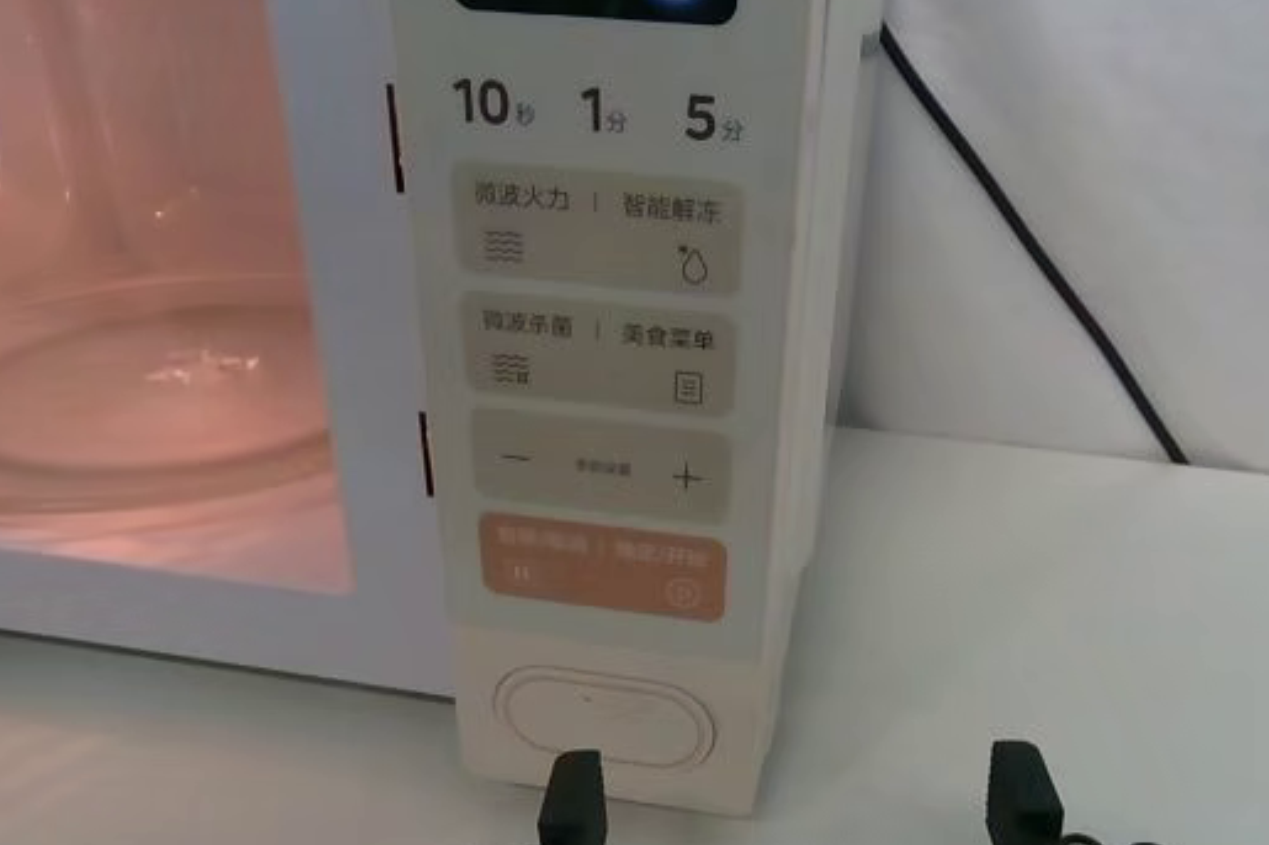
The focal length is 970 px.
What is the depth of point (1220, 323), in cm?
45.1
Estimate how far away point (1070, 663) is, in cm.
34.2
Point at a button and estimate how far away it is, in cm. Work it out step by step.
Pixel: (649, 725)
Endpoints: (497, 702), (714, 734)
Size in pixels = √((714 - 497)² + (734 - 702)²) = 219 px
Real size ≈ 5.6 cm
Distance from the camera = focal length × real size / size in pixels = 970 × 5.6 / 219 = 24.8 cm
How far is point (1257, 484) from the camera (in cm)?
46.8
